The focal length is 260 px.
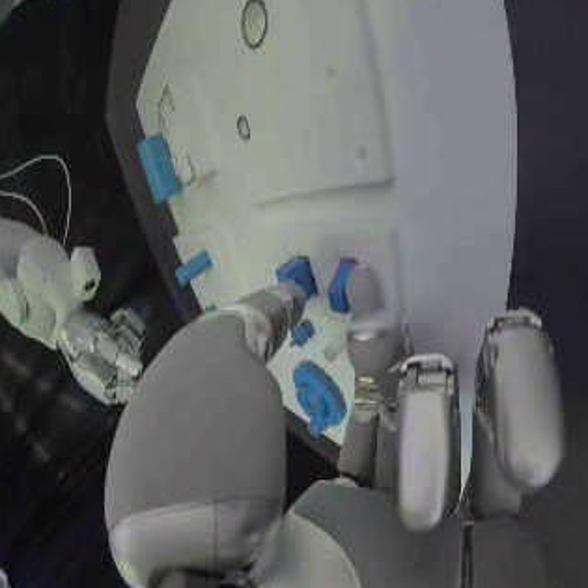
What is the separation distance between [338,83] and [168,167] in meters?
0.222

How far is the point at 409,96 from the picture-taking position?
0.269 ft

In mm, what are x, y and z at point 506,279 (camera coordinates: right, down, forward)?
(86, -8, 80)

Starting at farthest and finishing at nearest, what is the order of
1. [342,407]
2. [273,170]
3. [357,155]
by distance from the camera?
[342,407]
[273,170]
[357,155]

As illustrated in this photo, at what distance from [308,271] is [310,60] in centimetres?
9.3

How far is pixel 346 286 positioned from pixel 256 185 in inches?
3.31

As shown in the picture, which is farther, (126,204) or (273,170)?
(126,204)

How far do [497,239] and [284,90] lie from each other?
112 millimetres

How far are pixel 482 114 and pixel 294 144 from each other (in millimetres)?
88

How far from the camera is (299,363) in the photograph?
0.237 m

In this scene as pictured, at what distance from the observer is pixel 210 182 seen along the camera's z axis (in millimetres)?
211

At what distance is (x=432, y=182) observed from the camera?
9.0cm

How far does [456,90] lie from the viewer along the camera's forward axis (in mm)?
69

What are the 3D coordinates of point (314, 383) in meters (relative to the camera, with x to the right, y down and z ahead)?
(0.017, 0.062, 0.211)

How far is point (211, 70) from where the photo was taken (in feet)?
0.472

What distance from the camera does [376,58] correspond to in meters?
0.083

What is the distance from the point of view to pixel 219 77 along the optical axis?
0.468 ft

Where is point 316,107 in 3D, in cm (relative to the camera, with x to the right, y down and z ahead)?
(0.8, -7.0, 10.7)

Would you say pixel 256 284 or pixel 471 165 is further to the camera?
pixel 256 284

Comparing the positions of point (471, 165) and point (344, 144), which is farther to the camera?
point (344, 144)

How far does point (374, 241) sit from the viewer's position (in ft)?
0.378

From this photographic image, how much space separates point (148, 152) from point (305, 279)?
0.715 ft

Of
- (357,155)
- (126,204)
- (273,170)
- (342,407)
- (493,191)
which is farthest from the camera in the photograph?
(126,204)
